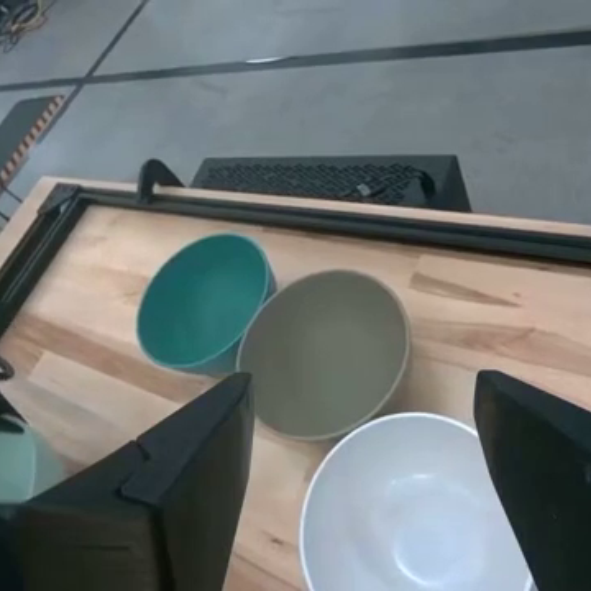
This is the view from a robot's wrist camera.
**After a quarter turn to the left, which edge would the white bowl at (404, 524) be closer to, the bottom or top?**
top

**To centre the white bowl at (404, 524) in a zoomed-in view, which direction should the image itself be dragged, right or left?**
left

